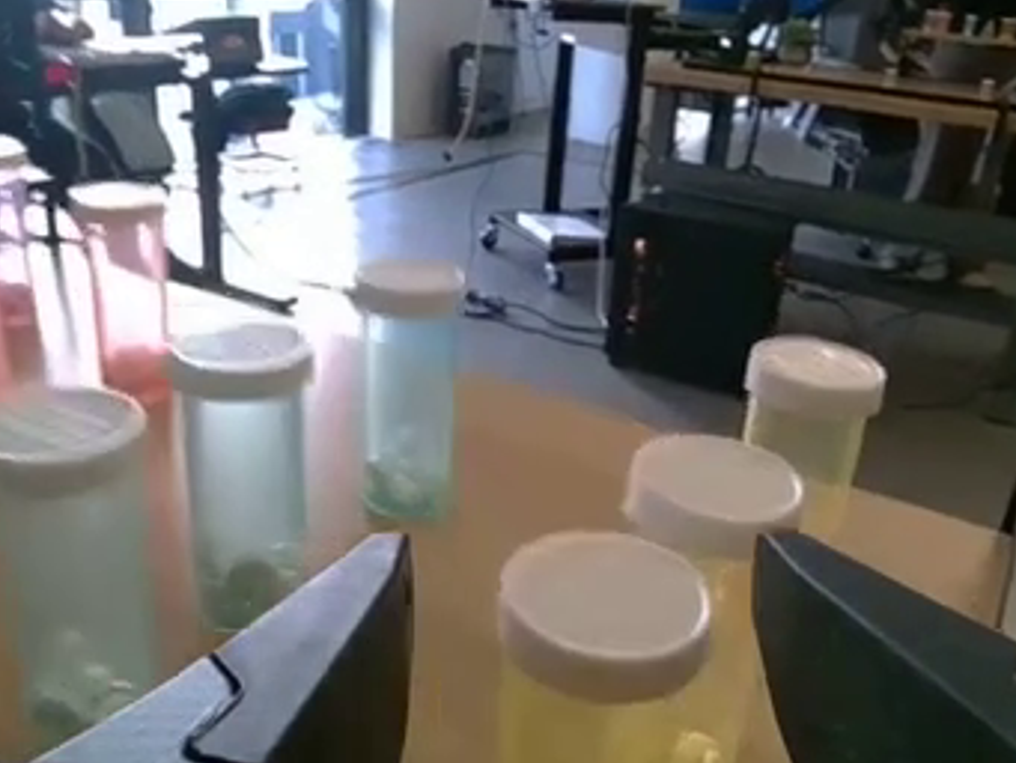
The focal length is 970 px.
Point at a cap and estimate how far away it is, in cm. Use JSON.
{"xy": [817, 377], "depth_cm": 18.7}
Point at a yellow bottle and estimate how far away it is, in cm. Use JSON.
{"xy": [603, 597], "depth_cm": 11.7}
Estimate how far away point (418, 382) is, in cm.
22.9
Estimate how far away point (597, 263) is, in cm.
366.8
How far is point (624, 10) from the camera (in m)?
3.191
